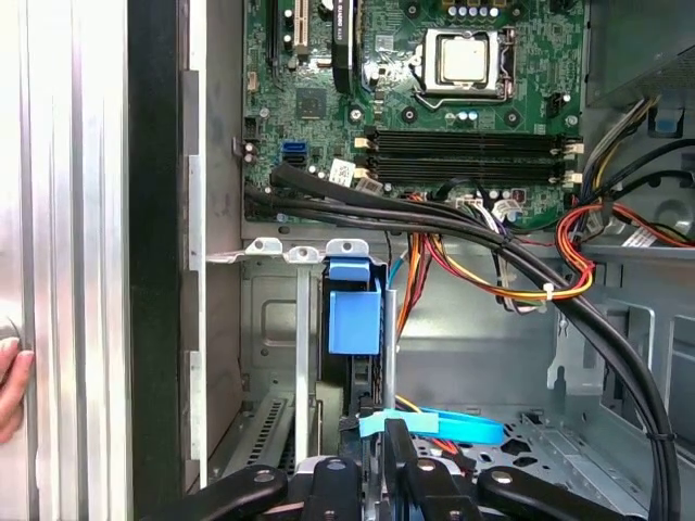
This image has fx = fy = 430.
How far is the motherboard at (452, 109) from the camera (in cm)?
31.6
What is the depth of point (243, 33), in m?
0.308
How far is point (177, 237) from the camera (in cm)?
15.9
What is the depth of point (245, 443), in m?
0.252
